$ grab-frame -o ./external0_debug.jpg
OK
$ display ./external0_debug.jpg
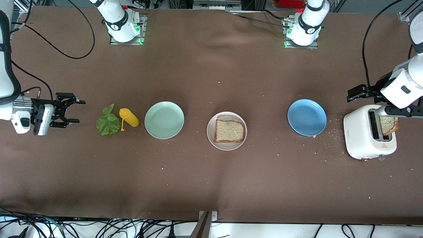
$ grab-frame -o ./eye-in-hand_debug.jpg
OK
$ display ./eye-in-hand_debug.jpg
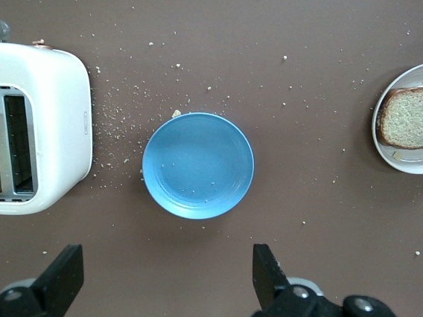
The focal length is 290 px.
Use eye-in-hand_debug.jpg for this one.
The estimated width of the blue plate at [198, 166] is 0.198m.
